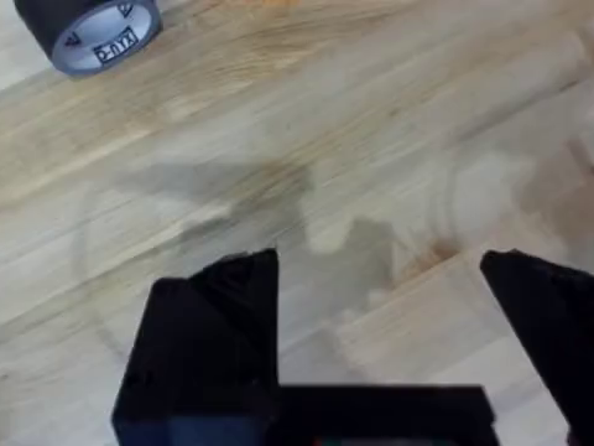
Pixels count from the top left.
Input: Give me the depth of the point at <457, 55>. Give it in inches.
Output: Maybe 17 in.
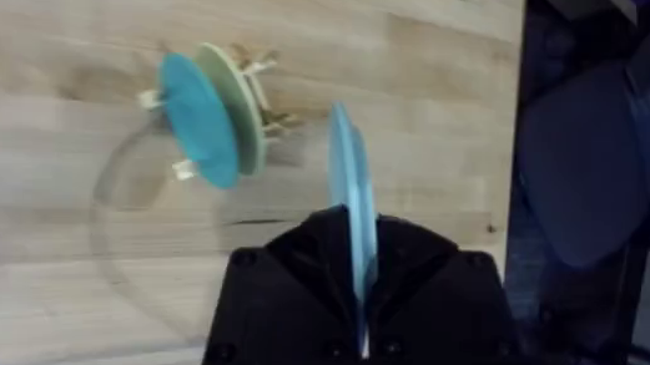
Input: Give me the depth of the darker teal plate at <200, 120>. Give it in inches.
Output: Maybe 15 in.
